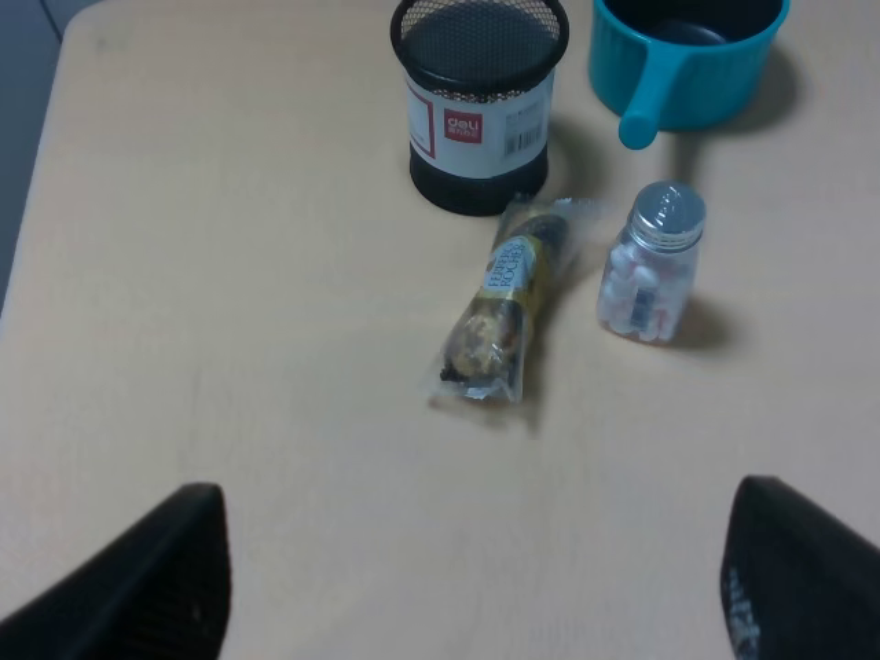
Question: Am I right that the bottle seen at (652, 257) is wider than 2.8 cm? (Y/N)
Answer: Y.

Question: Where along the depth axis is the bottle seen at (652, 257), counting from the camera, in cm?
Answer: 37.4 cm.

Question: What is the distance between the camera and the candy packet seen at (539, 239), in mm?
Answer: 419 mm.

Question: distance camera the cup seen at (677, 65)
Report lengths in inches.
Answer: 17.1 in.

